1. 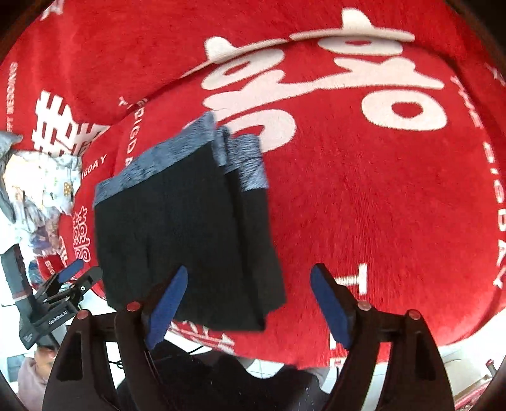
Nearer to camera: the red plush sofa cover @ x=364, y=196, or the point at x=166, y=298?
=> The point at x=166, y=298.
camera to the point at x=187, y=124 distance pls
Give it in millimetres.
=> Around 262 millimeters.
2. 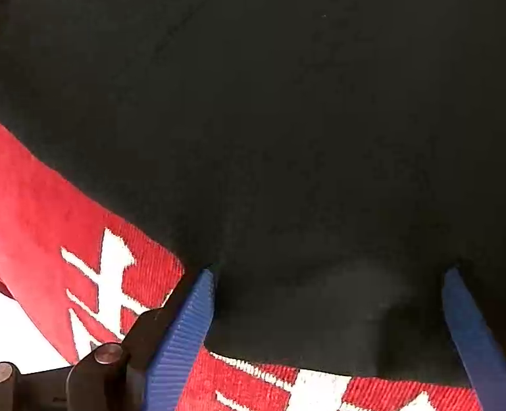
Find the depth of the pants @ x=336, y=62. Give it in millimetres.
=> Around 114 millimeters.
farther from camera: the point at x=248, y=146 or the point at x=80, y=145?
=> The point at x=80, y=145.
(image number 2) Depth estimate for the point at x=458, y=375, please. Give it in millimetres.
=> Around 110 millimeters.
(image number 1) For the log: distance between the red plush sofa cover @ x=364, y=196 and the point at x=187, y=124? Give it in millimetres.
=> Around 256 millimeters.
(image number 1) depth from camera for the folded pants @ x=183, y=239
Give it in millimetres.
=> Around 159 millimeters.
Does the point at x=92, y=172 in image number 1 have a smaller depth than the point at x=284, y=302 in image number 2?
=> No.
